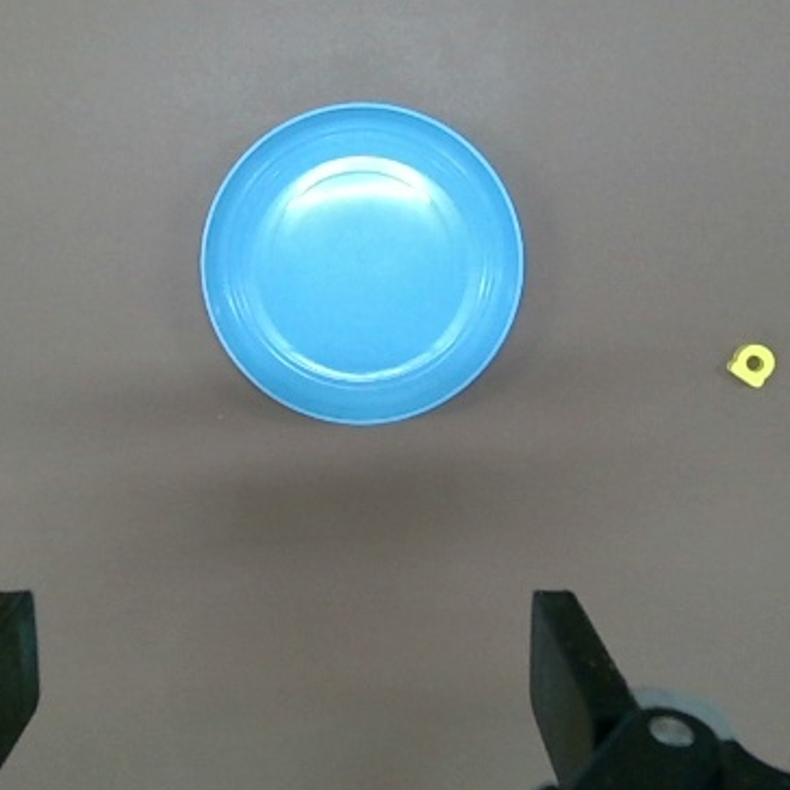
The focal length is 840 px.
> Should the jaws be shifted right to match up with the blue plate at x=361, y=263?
yes
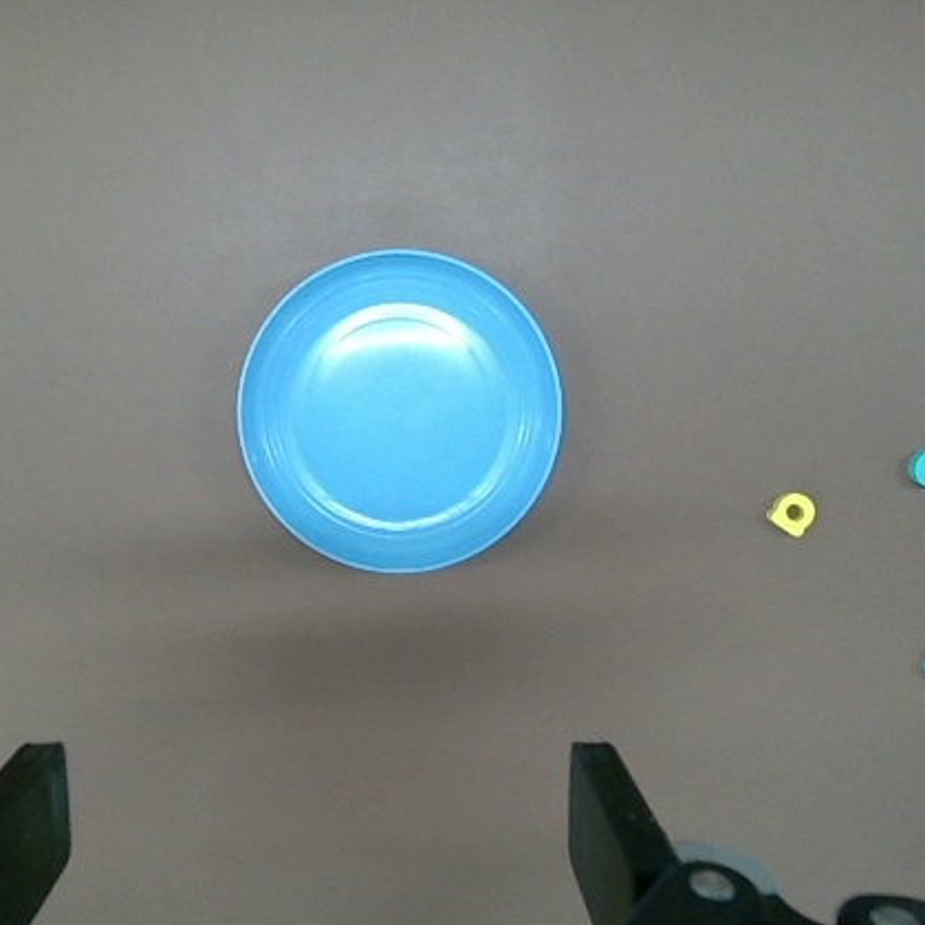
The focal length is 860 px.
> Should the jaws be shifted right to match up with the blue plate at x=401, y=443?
yes
